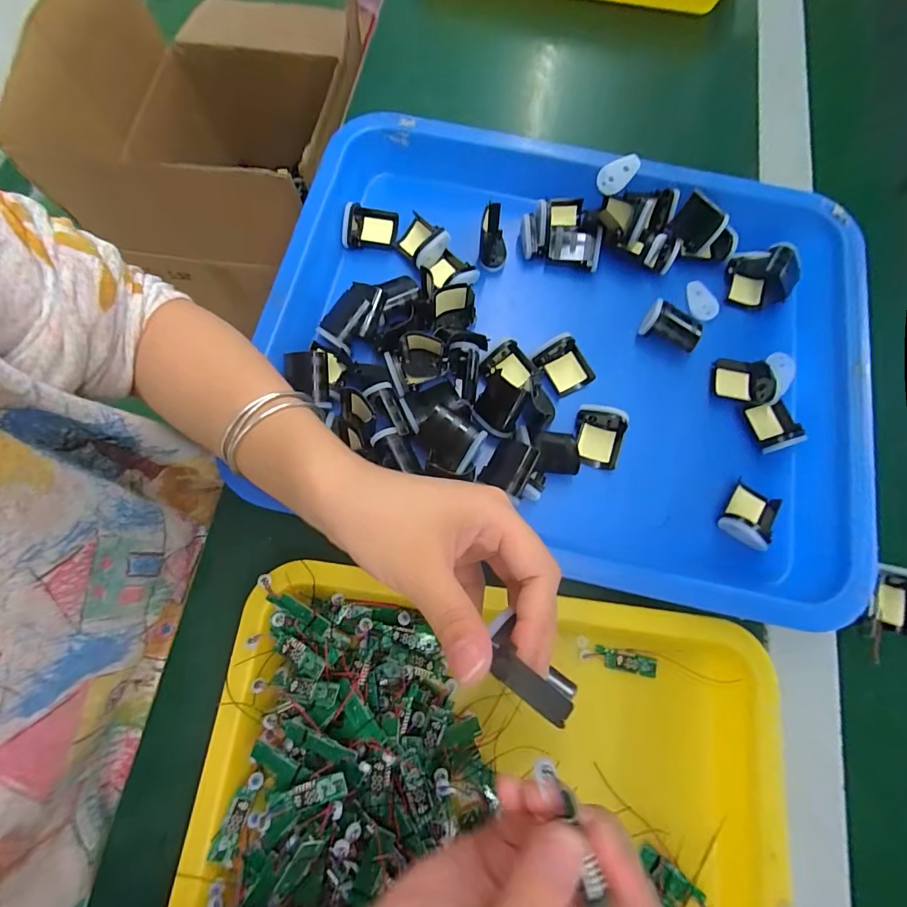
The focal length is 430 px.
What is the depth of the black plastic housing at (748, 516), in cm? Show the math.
Endpoints: (719, 515), (771, 540)
Real size ≈ 4.1 cm
Size in the image = √((771 − 719)² + (540 − 515)²) = 58 px
Distance = focal length × real size / size in the image = 430 × 4.1 / 58 = 30.4 cm
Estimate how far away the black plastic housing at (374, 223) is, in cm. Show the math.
Endpoints: (343, 225), (398, 225)
Real size ≈ 4.7 cm
Size in the image = 398 − 343 = 55 px
Distance = focal length × real size / size in the image = 430 × 4.7 / 55 = 36.7 cm
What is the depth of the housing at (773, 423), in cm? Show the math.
Endpoints: (754, 440), (800, 423)
Real size ≈ 3.6 cm
Size in the image = √((800 − 754)² + (440 − 423)²) = 49 px
Distance = focal length × real size / size in the image = 430 × 3.6 / 49 = 31.6 cm
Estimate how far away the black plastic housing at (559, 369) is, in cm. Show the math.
Endpoints: (547, 342), (578, 390)
Real size ≈ 4.5 cm
Size in the image = √((578 − 547)² + (390 − 342)²) = 57 px
Distance = focal length × real size / size in the image = 430 × 4.5 / 57 = 33.9 cm
